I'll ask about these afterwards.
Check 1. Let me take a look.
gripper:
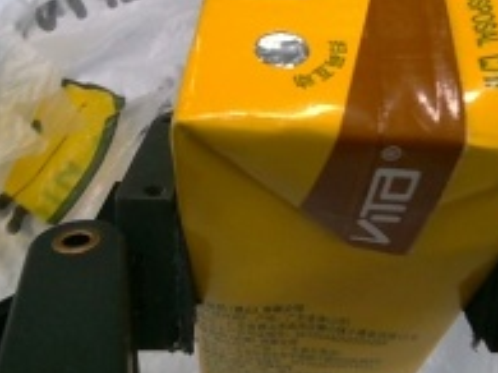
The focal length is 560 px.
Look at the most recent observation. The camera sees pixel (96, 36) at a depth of twelve inches.
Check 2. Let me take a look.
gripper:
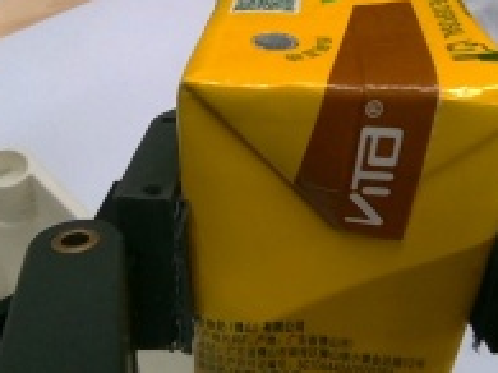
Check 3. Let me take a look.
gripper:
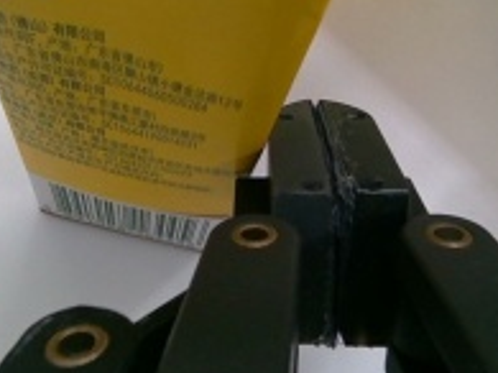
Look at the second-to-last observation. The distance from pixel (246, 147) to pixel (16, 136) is eleven inches.
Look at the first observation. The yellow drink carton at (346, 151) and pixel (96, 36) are ten inches apart.
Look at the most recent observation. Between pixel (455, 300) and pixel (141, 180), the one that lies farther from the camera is pixel (141, 180).
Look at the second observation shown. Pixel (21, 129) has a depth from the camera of twelve inches.
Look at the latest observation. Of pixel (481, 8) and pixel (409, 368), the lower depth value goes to pixel (409, 368).
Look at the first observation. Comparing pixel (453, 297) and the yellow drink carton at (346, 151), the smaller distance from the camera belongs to the yellow drink carton at (346, 151).
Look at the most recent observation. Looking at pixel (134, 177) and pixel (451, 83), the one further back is pixel (451, 83).
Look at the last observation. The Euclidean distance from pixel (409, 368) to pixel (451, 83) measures three inches.
